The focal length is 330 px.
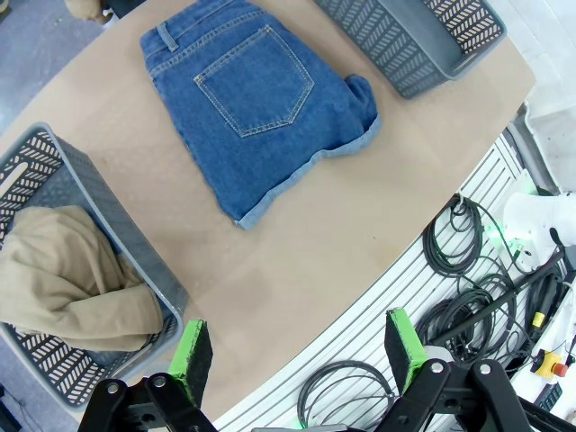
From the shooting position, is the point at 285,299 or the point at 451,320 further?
the point at 451,320

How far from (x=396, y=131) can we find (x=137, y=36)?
44.8 centimetres

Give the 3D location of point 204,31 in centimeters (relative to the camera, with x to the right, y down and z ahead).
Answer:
(-11.7, -26.2, 40.1)

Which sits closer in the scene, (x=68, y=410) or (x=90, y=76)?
(x=68, y=410)

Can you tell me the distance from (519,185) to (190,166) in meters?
0.790

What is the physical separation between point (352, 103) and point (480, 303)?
1.910 feet

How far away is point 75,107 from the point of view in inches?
16.23

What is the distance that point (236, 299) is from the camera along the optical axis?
1.487 ft

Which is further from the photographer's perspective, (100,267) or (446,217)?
(446,217)

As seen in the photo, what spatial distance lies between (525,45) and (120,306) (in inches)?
77.37

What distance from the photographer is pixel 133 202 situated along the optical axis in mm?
429

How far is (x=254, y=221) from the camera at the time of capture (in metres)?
0.438

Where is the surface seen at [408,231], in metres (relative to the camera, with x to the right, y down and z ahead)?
(0.193, 0.025, 0.496)

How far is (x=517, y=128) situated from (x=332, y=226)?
1784 mm

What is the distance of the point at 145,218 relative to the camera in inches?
17.00

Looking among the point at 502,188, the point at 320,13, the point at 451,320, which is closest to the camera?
the point at 320,13

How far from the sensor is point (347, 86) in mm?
406

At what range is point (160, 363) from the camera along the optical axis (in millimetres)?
436

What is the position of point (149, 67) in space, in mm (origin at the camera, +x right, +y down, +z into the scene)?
(-194, -211, 400)

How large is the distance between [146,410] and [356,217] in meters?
0.429

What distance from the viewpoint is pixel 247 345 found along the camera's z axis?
0.456 m

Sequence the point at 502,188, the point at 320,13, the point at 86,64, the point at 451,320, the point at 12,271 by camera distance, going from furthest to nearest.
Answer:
the point at 502,188, the point at 451,320, the point at 320,13, the point at 86,64, the point at 12,271

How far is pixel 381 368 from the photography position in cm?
64.3
